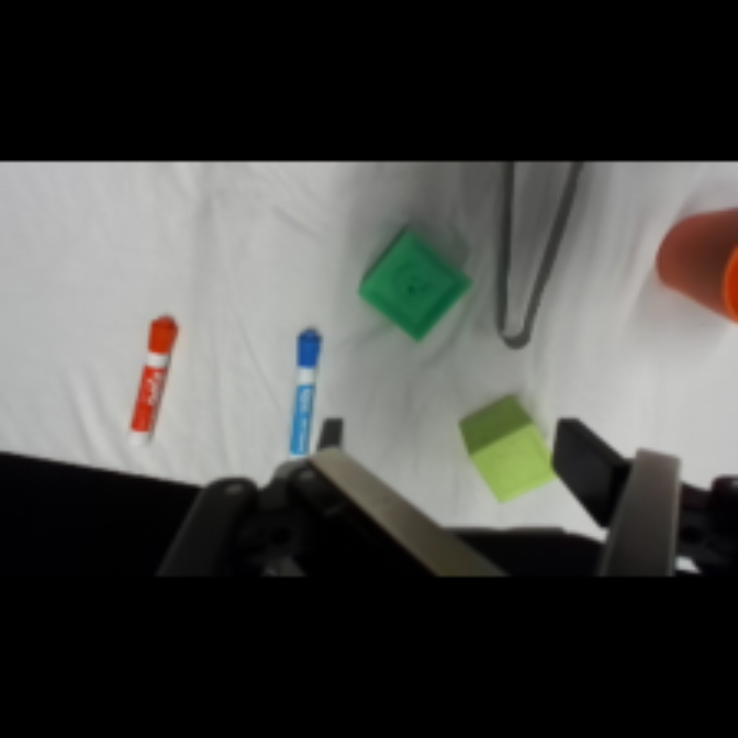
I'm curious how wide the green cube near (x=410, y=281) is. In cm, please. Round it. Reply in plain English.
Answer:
Roughly 6 cm.
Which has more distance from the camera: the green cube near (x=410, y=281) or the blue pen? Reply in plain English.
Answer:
the blue pen
